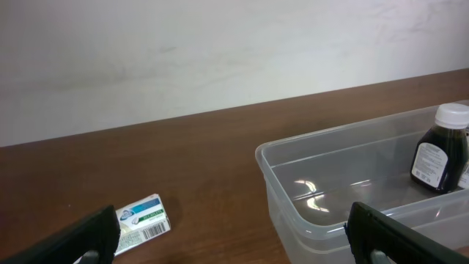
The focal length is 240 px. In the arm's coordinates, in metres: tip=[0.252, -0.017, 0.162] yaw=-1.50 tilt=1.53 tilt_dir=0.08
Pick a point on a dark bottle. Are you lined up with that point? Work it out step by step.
Dark bottle: pixel (440, 156)
Spot straight below the gripper: below the picture
Offset right in the picture ~ 0.240 m
Offset up in the picture ~ 0.171 m
Picture right, in the arm's axes = (cos(yaw), sin(yaw)) = (cos(-1.50), sin(-1.50)) = (0.071, -0.997)
Picture up, in the arm's axes = (-sin(yaw), cos(yaw)) = (0.997, 0.071)
Move = offset right * picture right + offset up * picture up = 0.240 * (0.071, -0.997) + 0.171 * (0.997, 0.071) = (0.188, -0.227) m
Goal = tip + move = (0.252, -0.017) + (0.188, -0.227) = (0.440, -0.244) m
Length of the move = sqrt(0.188**2 + (-0.227)**2) = 0.295 m
Lined up (within 0.02 m)? 0.295 >= 0.02, so no
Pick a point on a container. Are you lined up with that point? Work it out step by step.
Container: pixel (338, 166)
Spot straight below the gripper: below the picture
Offset right in the picture ~ 0.125 m
Offset up in the picture ~ 0.191 m
Picture right, in the arm's axes = (cos(yaw), sin(yaw)) = (cos(-1.50), sin(-1.50)) = (0.071, -0.997)
Picture up, in the arm's axes = (-sin(yaw), cos(yaw)) = (0.997, 0.071)
Move = offset right * picture right + offset up * picture up = 0.125 * (0.071, -0.997) + 0.191 * (0.997, 0.071) = (0.199, -0.111) m
Goal = tip + move = (0.252, -0.017) + (0.199, -0.111) = (0.451, -0.128) m
Length of the move = sqrt(0.199**2 + (-0.111)**2) = 0.228 m
Lined up (within 0.02 m)? 0.228 >= 0.02, so no
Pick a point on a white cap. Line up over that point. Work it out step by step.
White cap: pixel (451, 118)
Spot straight below the gripper: below the picture
Offset right in the picture ~ 0.242 m
Offset up in the picture ~ 0.178 m
Picture right, in the arm's axes = (cos(yaw), sin(yaw)) = (cos(-1.50), sin(-1.50)) = (0.071, -0.997)
Picture up, in the arm's axes = (-sin(yaw), cos(yaw)) = (0.997, 0.071)
Move = offset right * picture right + offset up * picture up = 0.242 * (0.071, -0.997) + 0.178 * (0.997, 0.071) = (0.195, -0.229) m
Goal = tip + move = (0.252, -0.017) + (0.195, -0.229) = (0.447, -0.246) m
Length of the move = sqrt(0.195**2 + (-0.229)**2) = 0.301 m
Lined up to begin with (within 0.02 m)? 0.301 >= 0.02, so no
